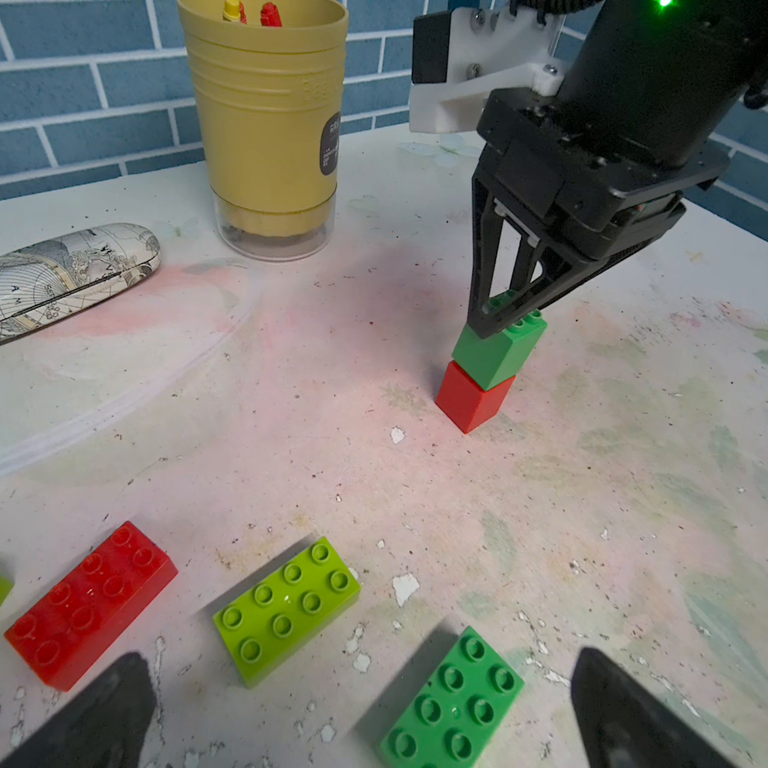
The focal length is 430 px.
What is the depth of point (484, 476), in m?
0.275
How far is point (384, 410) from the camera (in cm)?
29.8
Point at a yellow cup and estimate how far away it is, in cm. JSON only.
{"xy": [267, 73], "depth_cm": 28.0}
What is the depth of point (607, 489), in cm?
27.8
